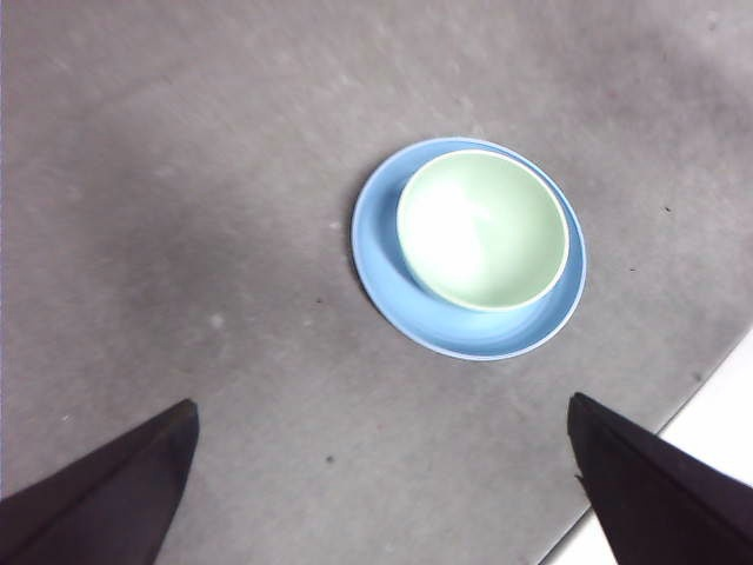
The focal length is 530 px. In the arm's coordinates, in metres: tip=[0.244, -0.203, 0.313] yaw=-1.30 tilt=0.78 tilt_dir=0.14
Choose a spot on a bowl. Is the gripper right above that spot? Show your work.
Bowl: pixel (482, 230)
Spot straight below the gripper: (339, 484)
Error right in the image: about 0.122 m
Error up in the image: about 0.210 m
Image right, in the arm's axes = (cos(yaw), sin(yaw)) = (cos(-1.30), sin(-1.30)) = (0.267, -0.964)
Image up, in the arm's axes = (-sin(yaw), cos(yaw)) = (0.964, 0.267)
Move = error right * image right + error up * image up = 0.122 * (0.267, -0.964) + 0.210 * (0.964, 0.267) = (0.235, -0.062) m
Target = tip + move = (0.244, -0.203) + (0.235, -0.062) = (0.479, -0.265) m
Length of the move = sqrt(0.235^2 + (-0.062)^2) = 0.243 m
Lined up (within 0.02 m)? 0.243 >= 0.02, so no
